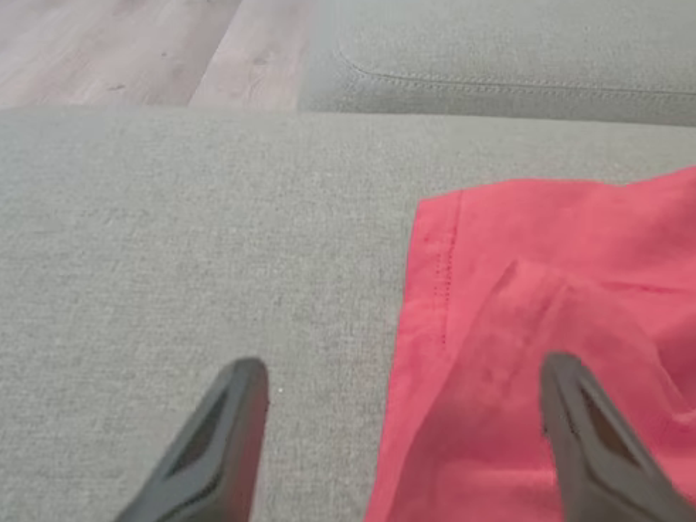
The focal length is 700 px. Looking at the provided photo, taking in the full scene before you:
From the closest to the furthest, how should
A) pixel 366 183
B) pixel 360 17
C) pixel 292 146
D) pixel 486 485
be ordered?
1. pixel 486 485
2. pixel 366 183
3. pixel 292 146
4. pixel 360 17

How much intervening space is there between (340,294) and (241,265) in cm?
4.3

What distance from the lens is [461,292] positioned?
0.244 m

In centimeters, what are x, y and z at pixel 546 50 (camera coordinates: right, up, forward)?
(17.0, 17.9, 59.3)

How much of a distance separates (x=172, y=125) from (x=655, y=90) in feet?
1.317

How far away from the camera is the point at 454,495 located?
16.4 cm

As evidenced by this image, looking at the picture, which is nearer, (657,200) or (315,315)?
(315,315)

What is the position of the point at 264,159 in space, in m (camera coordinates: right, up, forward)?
(-0.041, 0.051, 0.358)

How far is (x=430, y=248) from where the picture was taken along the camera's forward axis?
258 mm

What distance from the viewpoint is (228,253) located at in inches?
11.00

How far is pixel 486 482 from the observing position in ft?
0.536

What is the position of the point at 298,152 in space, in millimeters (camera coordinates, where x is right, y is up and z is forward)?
(-24, 56, 366)

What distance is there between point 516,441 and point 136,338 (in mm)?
134

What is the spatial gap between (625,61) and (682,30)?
3.39 inches

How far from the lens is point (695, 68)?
58.6cm

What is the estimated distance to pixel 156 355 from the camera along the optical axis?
23.1 cm

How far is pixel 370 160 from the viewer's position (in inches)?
13.96

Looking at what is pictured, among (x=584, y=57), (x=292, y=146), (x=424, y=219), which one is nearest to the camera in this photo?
(x=424, y=219)

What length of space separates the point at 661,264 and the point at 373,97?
367 millimetres

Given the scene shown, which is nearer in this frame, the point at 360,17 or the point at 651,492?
the point at 651,492

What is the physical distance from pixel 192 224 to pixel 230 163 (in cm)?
6.2

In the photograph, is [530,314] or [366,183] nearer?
[530,314]

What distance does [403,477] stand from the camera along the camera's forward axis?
16.1 centimetres
